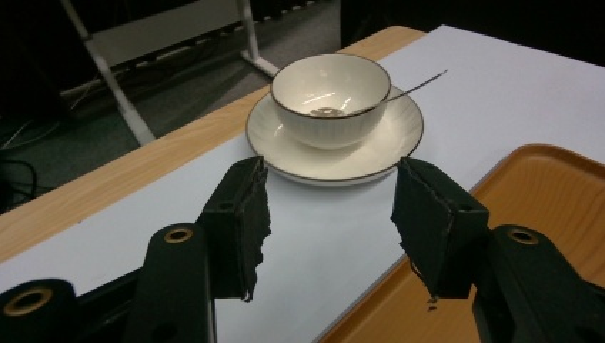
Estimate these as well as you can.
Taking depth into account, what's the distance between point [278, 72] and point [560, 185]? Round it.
0.28 m
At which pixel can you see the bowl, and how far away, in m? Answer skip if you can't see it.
[330, 97], 0.34 m
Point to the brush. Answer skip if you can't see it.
skip
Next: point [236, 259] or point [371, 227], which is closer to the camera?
point [236, 259]
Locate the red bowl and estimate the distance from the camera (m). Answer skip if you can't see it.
skip
